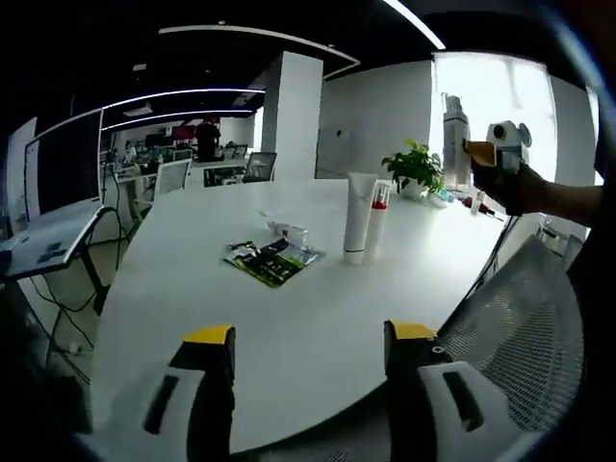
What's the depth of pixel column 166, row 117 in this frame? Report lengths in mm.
Estimated at 3869 millimetres.
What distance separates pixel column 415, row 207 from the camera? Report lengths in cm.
Estimated at 91.6 centimetres.
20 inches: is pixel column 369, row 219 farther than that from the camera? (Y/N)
N
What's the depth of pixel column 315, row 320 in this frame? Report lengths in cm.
Close to 27.2 centimetres.
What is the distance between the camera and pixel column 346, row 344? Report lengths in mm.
235 millimetres.
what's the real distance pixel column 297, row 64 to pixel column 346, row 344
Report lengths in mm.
Somewhere around 3475 millimetres.
